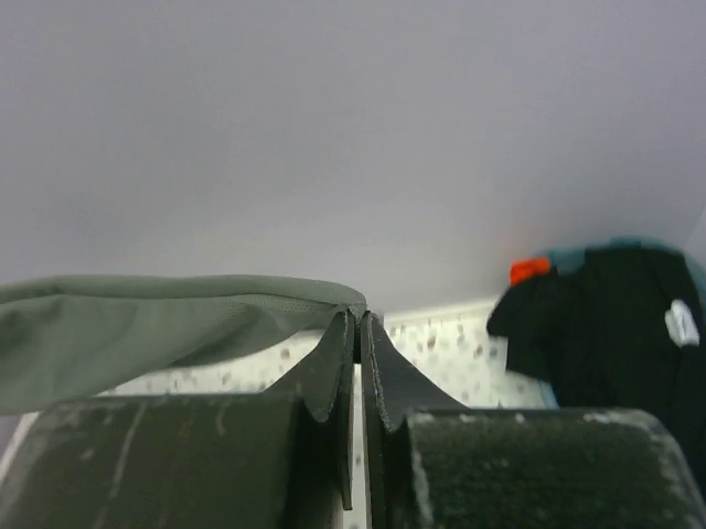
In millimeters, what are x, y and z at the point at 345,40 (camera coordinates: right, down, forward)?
(-15, -213, 398)

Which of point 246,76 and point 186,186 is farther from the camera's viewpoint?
point 186,186

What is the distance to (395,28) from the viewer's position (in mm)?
392

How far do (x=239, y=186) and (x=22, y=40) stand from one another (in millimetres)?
236

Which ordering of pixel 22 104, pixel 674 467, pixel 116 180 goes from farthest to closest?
pixel 116 180 → pixel 22 104 → pixel 674 467

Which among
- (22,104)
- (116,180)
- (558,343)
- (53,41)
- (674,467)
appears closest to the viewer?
(674,467)

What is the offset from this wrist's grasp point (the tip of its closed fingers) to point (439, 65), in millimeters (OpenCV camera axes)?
(77, -218, 270)

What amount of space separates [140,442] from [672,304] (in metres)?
0.636

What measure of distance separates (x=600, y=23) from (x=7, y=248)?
77.2cm

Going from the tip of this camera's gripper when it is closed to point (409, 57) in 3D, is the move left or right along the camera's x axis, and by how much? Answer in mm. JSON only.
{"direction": "right", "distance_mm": 47}

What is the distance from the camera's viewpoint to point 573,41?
0.405m

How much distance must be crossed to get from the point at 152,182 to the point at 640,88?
0.550 meters

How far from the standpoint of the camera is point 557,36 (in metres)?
0.401

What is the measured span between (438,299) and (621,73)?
398 millimetres

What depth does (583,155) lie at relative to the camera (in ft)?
1.661

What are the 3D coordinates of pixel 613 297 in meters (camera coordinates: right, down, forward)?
(0.327, 0.033, 0.559)

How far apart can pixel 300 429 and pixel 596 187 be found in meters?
0.601

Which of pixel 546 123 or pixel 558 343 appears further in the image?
pixel 558 343

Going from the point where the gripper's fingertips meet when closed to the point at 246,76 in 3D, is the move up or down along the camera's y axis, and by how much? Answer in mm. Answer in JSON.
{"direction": "up", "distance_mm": 208}

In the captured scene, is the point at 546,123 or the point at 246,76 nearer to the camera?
the point at 246,76

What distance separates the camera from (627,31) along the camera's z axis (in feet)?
1.309

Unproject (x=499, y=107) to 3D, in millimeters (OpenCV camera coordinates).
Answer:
(145, -173, 455)

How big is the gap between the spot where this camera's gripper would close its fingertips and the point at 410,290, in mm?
549

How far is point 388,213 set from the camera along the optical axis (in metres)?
0.566

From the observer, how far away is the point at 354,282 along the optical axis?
0.674 metres

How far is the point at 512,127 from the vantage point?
0.475 metres

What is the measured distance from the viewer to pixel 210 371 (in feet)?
2.483
